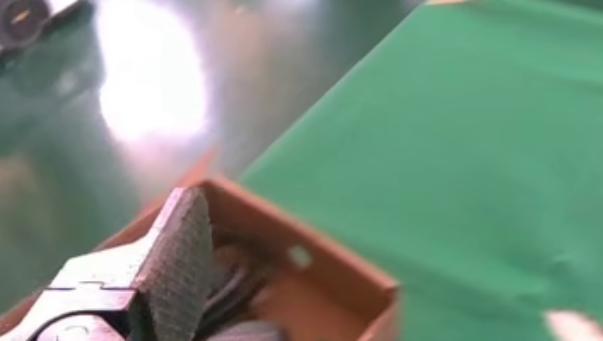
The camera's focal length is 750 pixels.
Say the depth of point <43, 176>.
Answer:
70.9 inches from the camera.
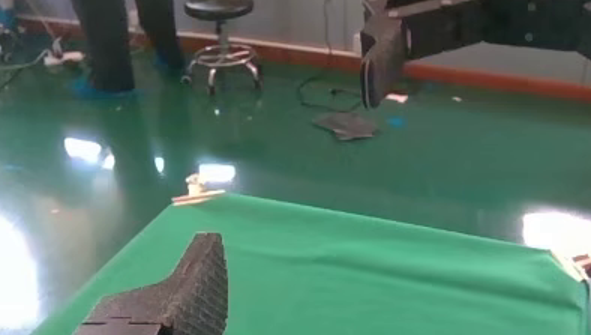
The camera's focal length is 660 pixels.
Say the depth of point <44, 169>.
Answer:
103.6 inches from the camera.
